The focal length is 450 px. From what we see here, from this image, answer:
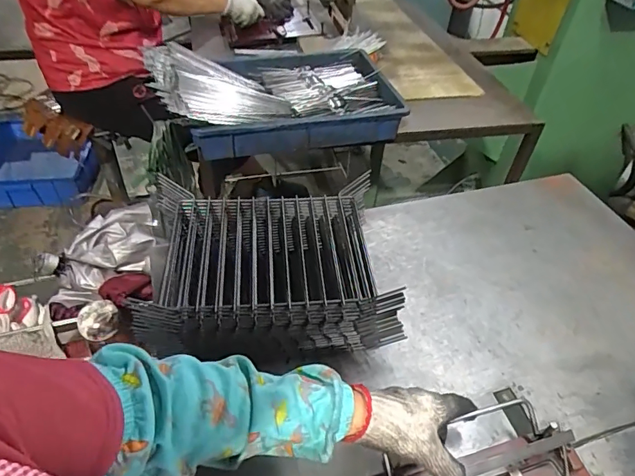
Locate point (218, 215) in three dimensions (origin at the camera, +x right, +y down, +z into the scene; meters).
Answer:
(-0.141, -0.033, 0.647)

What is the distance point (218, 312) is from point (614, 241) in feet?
2.201

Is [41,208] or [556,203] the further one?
[41,208]

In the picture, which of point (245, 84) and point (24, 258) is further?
point (24, 258)

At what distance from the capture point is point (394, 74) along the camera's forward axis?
4.153ft

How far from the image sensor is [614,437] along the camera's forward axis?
0.528 m

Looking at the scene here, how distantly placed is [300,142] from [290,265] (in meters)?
0.320

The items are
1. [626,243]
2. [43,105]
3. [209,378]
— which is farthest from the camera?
[43,105]

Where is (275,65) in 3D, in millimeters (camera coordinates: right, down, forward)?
(-99, -404, 1060)

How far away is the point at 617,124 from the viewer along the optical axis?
1.740 meters

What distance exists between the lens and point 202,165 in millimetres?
1497

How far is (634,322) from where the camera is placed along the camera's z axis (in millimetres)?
646

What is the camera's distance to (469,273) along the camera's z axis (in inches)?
27.54

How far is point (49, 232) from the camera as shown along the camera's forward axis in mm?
1885

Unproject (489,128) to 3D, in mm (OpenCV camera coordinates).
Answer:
(403, -255, 1057)

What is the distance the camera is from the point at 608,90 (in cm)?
162.6

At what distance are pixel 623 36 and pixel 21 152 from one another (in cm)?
254.9

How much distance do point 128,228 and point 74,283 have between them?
0.420 ft

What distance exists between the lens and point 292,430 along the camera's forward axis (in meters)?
0.405

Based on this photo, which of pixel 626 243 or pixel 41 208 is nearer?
pixel 626 243

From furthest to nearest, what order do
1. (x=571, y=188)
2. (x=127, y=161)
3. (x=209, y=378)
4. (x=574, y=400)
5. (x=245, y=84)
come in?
(x=127, y=161), (x=245, y=84), (x=571, y=188), (x=574, y=400), (x=209, y=378)

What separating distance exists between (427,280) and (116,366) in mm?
463

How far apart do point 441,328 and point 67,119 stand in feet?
3.975
